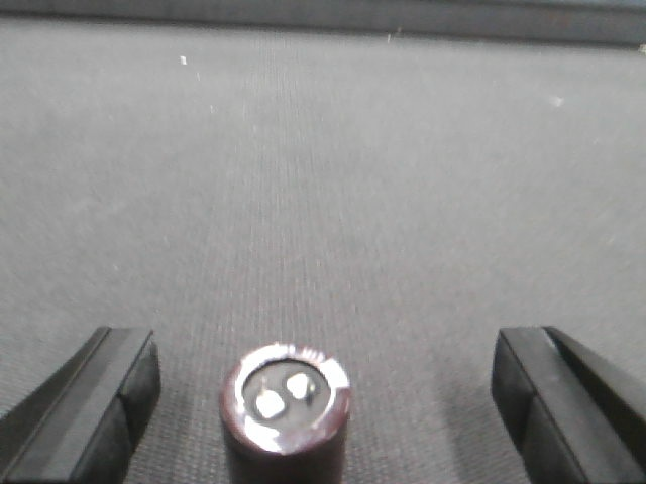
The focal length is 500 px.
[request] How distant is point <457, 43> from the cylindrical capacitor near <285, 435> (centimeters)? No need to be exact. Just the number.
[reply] 48
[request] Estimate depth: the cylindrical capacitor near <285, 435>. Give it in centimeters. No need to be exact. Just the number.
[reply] 9
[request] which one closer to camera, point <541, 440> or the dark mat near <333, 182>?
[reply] point <541, 440>
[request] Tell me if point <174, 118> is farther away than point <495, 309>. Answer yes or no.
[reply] Yes.
